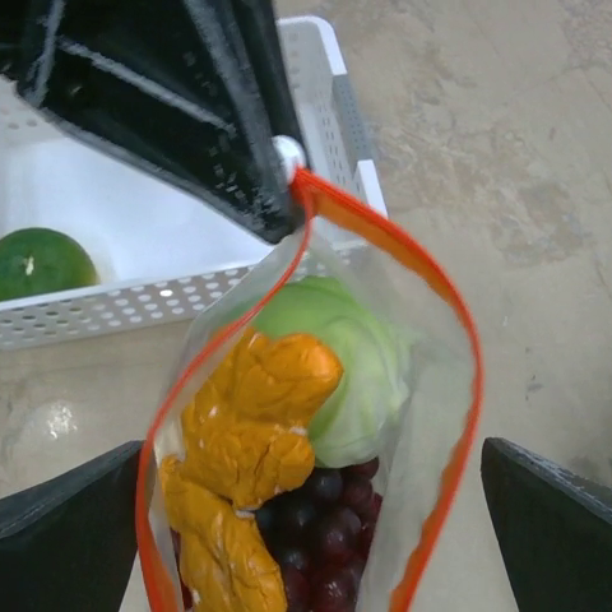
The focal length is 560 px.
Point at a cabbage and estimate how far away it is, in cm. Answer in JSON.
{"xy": [313, 306], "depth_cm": 24.2}
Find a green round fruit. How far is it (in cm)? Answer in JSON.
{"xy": [38, 264], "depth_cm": 36.6}
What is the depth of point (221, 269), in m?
0.345
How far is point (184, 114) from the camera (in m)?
0.155
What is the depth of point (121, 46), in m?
0.151
